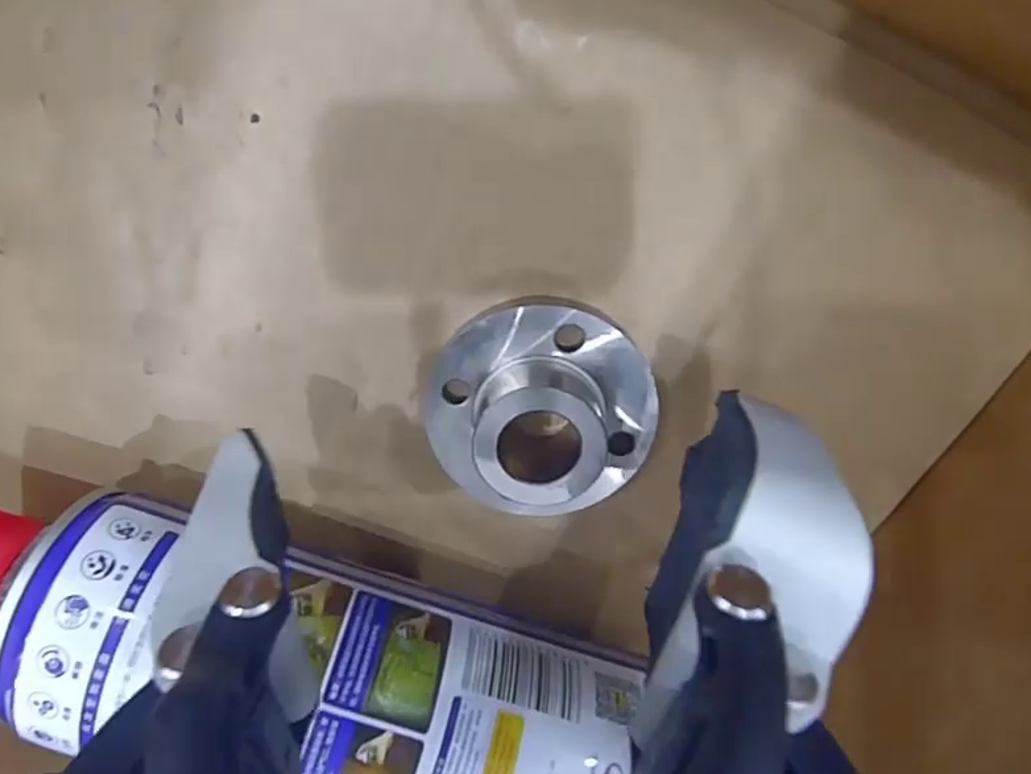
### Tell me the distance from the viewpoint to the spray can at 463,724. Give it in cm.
Approximately 13.6 cm.

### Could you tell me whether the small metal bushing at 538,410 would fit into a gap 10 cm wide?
yes

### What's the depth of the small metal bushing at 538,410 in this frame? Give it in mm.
The small metal bushing at 538,410 sits about 146 mm away.

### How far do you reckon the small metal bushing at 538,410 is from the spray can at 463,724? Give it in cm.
~7.2 cm

